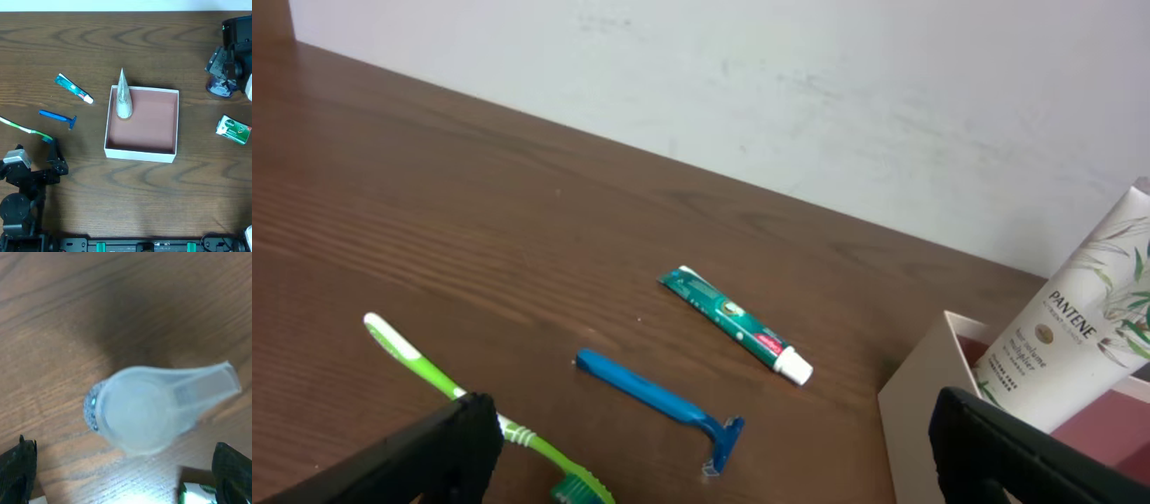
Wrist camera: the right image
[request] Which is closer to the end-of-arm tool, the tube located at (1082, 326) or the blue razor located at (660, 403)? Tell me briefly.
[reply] The blue razor.
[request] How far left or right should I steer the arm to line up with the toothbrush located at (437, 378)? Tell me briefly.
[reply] Probably 15.4 cm left.
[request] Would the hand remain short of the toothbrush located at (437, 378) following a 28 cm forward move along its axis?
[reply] No.
